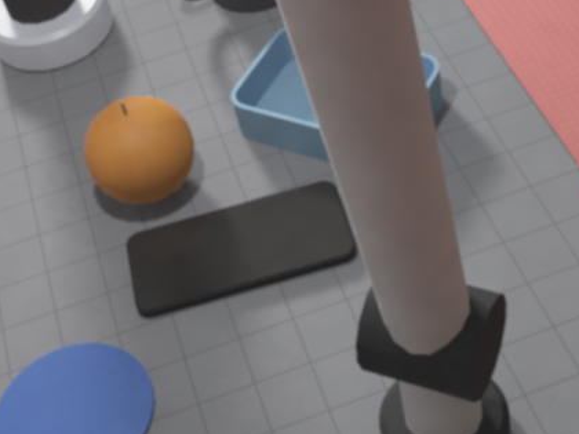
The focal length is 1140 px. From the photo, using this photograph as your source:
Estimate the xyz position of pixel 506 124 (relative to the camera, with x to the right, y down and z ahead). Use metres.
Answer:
(0.156, -0.066, 0.814)

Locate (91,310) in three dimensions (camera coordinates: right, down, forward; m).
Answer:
(-0.132, 0.063, 0.768)

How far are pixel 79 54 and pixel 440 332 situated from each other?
1.664ft

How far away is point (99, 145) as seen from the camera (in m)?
0.780

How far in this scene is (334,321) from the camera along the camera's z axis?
72.8 cm

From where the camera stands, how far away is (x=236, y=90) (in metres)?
0.836

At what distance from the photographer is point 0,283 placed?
0.798 metres

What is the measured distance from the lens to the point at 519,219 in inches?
29.77

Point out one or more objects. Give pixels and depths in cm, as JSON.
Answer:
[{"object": "coaster", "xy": [73, 416], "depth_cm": 71.1}, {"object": "phone", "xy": [239, 248], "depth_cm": 77.1}]

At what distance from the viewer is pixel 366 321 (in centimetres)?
55.8

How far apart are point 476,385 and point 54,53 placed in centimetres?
51.3

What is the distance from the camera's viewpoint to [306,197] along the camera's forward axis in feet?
2.592

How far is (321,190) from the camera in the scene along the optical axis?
79.2 centimetres
